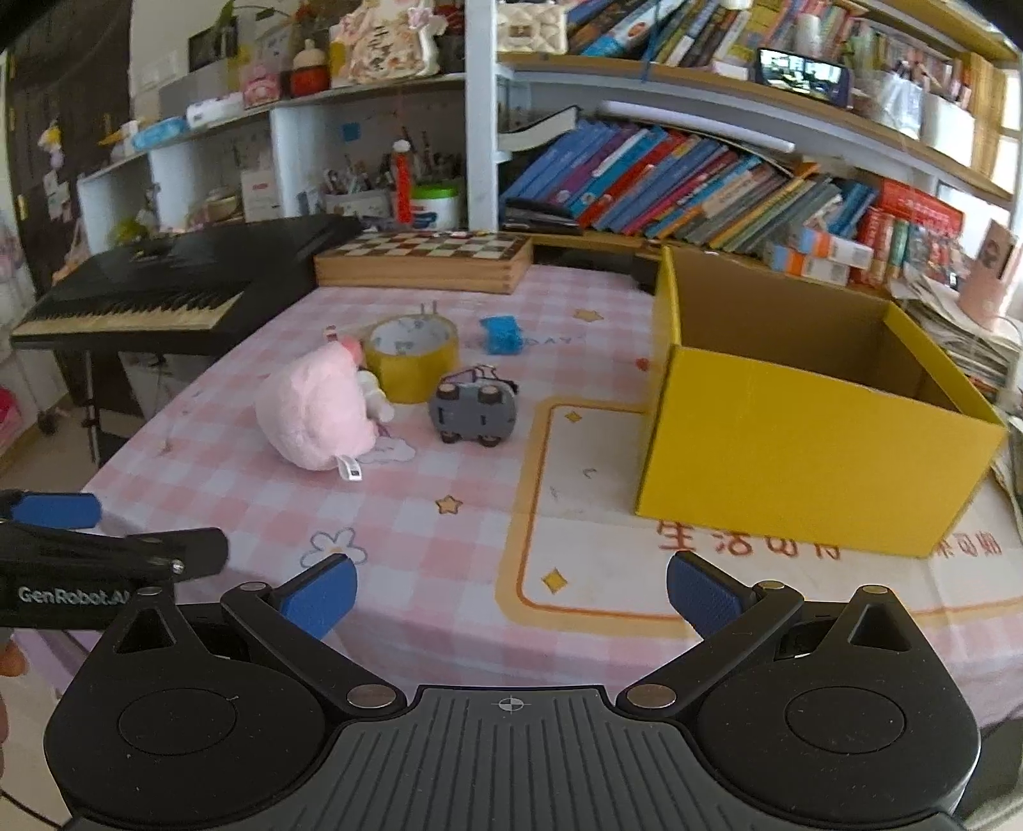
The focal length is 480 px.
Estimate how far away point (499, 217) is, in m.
0.698
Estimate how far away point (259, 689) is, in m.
0.051
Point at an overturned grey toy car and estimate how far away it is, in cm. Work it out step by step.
Location: (474, 413)
Edge pixels: (430, 400), (517, 409)
Apparent size = sqrt((517 - 430)^2 + (409 - 400)^2) = 87 px
Physical size: about 6.1 cm
Depth = focal length * physical size / apparent size = 480 * 6.1 / 87 = 33.7 cm
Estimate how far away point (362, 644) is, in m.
0.250
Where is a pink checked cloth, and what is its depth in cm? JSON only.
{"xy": [448, 531], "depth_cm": 28.1}
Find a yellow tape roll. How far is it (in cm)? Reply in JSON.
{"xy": [413, 358], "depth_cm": 36.8}
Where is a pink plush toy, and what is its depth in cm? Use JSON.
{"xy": [317, 410], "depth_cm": 28.0}
